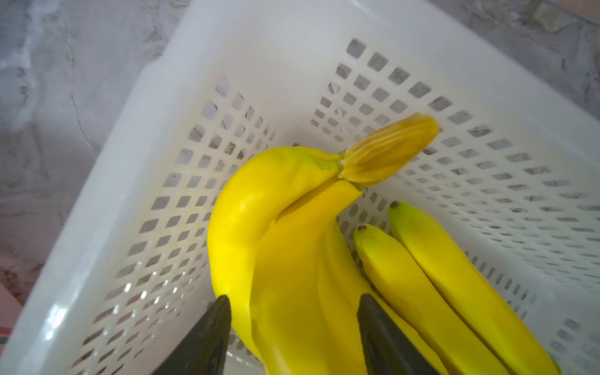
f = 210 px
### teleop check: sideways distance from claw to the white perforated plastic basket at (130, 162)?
left: 5.8cm

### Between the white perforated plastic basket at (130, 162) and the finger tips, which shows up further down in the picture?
the finger tips

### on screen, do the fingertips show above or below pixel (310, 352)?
above

